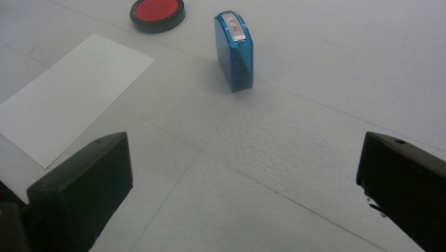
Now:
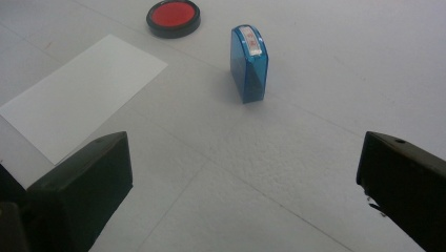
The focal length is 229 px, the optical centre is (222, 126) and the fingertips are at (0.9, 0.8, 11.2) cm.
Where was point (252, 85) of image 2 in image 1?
[240, 73]
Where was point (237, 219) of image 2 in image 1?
[232, 209]
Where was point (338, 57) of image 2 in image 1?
[326, 38]
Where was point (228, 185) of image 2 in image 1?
[221, 175]
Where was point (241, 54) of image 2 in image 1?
[225, 41]
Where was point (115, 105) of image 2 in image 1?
[103, 104]
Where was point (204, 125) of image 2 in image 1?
[194, 117]
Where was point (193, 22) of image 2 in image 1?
[177, 15]
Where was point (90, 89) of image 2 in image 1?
[78, 90]
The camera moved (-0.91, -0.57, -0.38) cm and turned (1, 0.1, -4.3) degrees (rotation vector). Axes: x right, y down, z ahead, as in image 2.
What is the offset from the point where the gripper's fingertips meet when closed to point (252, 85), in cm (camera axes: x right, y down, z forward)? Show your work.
Match in image 1: (240, 73)
Lens distortion: small
With the camera's turn undone = (240, 73) rotated by (-1, -0.1, 4.3) degrees = (243, 79)
Parallax in x = 243 − 252 = -9 px, too small to triangulate
Depth ≈ 20.7 cm
Right of the camera = (x − centre x) × depth / focal length = (252 − 222) × 20.7 / 229 = 2.7 cm
Down from the camera = (y − centre y) × depth / focal length = (85 − 126) × 20.7 / 229 = -3.7 cm
Offset = (right, down, depth) − fingertips = (2.7, -3.7, 20.7) − (0.9, 0.8, 11.2) = (1.8, -4.5, 9.5) cm
Would the fingertips close on that exact spot? no
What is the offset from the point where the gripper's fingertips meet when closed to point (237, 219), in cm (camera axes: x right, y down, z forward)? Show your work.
Match in image 1: (232, 209)
Lens distortion: small
With the camera's turn undone = (232, 209) rotated by (-1, -0.1, 4.3) degrees = (225, 214)
Parallax in x = 225 − 237 = -12 px
Pixels from centre = 225 − 222 = 3 px
Depth = (focal length × move right − pixels from centre × move ahead) / parallax = (229 × (-0.91) − 3 × (-0.38)) / (-12) = (-208.39 − (-1.14)) / (-12) = -207.25 / (-12) = 17.3 cm
Right of the camera = (x − centre x) × depth / focal length = (237 − 222) × 17.3 / 229 = 1.1 cm
Down from the camera = (y − centre y) × depth / focal length = (219 − 126) × 17.3 / 229 = 7.0 cm
Offset = (right, down, depth) − fingertips = (1.1, 7.0, 17.3) − (0.9, 0.8, 11.2) = (0.2, 6.2, 6.1) cm
Would the fingertips close on that exact spot? no
